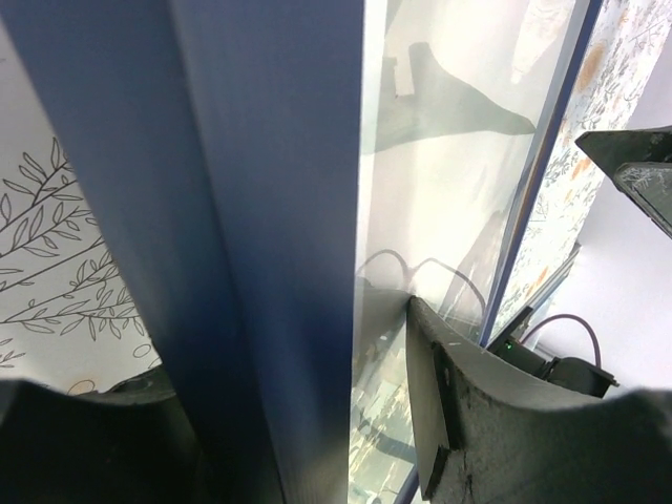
Seen from the camera, which is farther off, the surface at 72,457 or the surface at 68,208?
A) the surface at 68,208
B) the surface at 72,457

A) the surface at 68,208

the depth at the surface at 458,363?
A) 14 centimetres
B) 22 centimetres
C) 9 centimetres

C) 9 centimetres

Of the two, the surface at 587,243 and the surface at 15,358, which is closest to the camera?
A) the surface at 15,358
B) the surface at 587,243

A) the surface at 15,358

